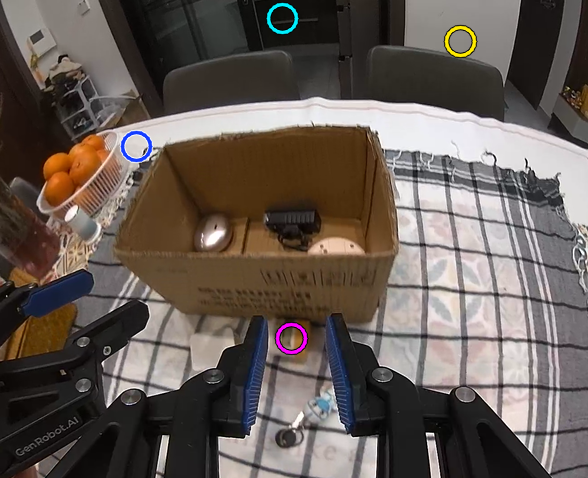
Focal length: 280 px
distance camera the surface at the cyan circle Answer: 241.1 cm
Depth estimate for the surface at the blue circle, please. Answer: 59.6 cm
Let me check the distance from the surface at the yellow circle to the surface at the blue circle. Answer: 142.8 cm
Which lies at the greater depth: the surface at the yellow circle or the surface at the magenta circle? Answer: the surface at the yellow circle
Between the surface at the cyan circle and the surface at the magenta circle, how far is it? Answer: 337.3 cm
